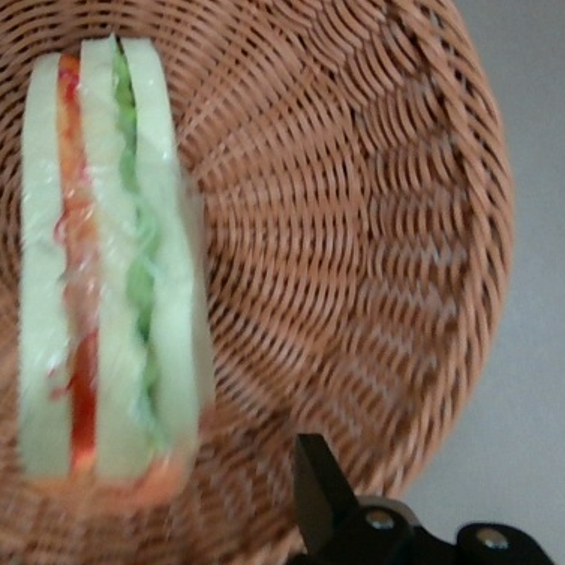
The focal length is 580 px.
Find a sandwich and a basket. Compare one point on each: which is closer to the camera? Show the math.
Sandwich: at (110, 281), depth ≈ 18.1 cm
Basket: at (369, 146), depth ≈ 22.9 cm
Depths: 18.1 < 22.9
Answer: sandwich
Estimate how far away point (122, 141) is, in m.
0.19
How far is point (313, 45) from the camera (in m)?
0.22
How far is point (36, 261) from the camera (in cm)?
18.2
